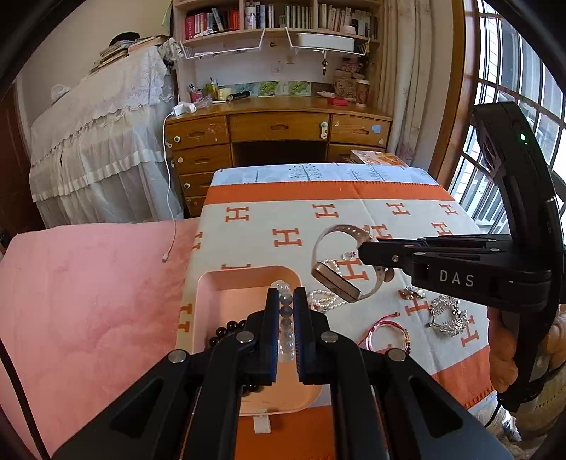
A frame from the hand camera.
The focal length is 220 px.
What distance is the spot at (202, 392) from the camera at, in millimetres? It's roughly 49 mm from the lens.
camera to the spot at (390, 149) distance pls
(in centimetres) The spot at (390, 149) sits about 101.8 cm away.
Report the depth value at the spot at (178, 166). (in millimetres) Maybe 1085 mm.
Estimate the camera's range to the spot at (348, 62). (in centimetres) Around 103.6 cm.
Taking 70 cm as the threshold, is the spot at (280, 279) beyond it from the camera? no
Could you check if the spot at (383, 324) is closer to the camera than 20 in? yes
